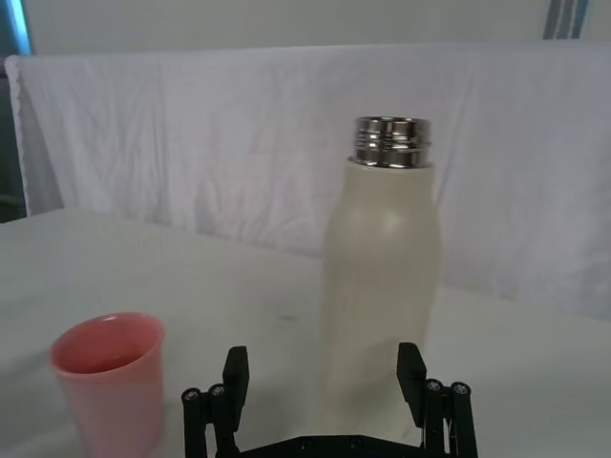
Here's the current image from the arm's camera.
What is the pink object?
It is a cup.

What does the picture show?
A cream bottle with an open metal neck and a pink cup stand on a white table in front of a white cloth, with black gripper fingers in the foreground.

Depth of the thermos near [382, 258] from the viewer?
Depth: 190 mm.

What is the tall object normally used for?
Carrying drinks

